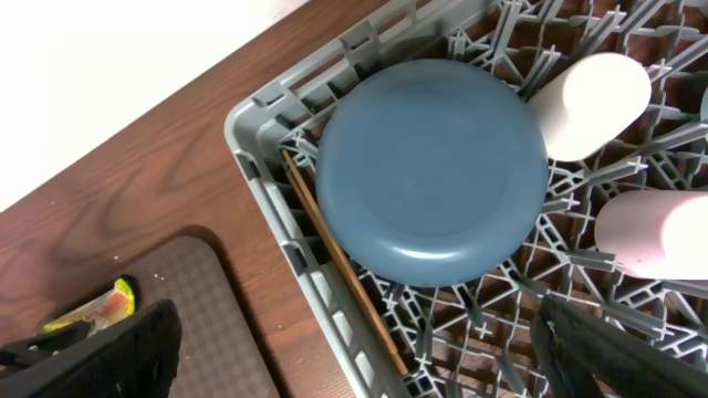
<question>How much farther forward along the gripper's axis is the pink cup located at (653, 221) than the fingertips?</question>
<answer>0.15 m</answer>
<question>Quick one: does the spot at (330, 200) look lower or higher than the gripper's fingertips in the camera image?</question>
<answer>higher</answer>
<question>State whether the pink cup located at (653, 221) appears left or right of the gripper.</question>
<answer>right</answer>
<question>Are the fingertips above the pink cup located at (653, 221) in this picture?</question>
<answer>no</answer>
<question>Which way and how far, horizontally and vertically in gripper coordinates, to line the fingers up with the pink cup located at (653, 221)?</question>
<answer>right by 0.21 m and down by 0.05 m</answer>
